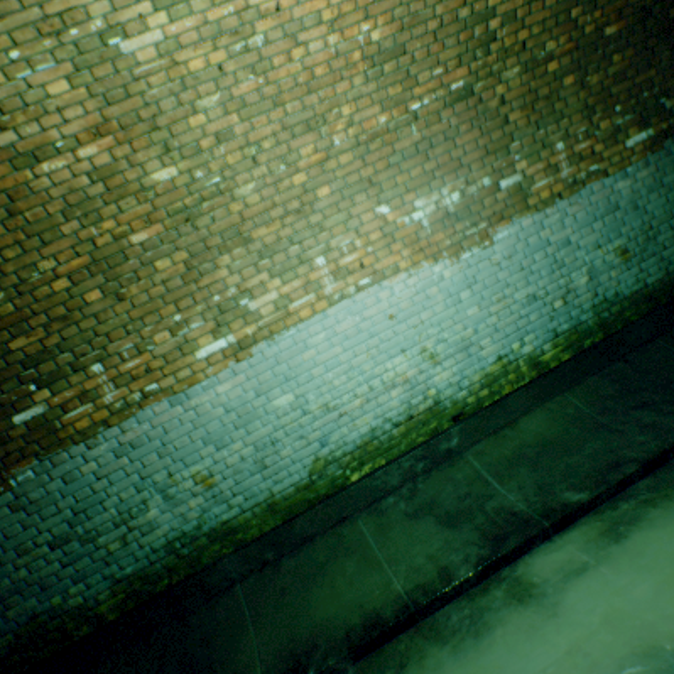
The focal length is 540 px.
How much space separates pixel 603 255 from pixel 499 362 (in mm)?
1686

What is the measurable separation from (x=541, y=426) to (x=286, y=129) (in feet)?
12.0

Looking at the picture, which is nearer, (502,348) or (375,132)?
(375,132)

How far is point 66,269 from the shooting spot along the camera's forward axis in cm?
461

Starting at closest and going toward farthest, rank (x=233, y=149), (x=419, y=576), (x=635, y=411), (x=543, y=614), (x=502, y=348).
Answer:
1. (x=543, y=614)
2. (x=419, y=576)
3. (x=233, y=149)
4. (x=635, y=411)
5. (x=502, y=348)

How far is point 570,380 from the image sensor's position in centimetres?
564

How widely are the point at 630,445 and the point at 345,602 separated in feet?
9.33

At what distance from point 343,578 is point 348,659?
0.83 metres

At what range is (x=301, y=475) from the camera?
5234 mm

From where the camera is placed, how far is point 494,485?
16.0ft

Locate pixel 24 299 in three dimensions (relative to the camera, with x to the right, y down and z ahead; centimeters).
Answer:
(-250, -28, 459)

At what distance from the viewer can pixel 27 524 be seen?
189 inches

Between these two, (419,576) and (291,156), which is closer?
(419,576)

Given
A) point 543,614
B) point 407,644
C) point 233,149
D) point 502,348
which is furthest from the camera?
point 502,348

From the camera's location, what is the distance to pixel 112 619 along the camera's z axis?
4936mm

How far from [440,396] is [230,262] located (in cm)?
243

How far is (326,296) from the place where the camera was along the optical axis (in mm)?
5225

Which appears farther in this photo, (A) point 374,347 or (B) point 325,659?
(A) point 374,347

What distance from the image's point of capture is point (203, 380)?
5.04 m

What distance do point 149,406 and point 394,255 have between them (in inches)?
106

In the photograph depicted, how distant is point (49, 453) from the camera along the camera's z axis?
4.81 metres

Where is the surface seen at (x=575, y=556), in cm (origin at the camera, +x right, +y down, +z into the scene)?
(177, 163, 378)

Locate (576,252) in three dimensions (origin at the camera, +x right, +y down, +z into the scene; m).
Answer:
(2.60, -0.90, 5.74)
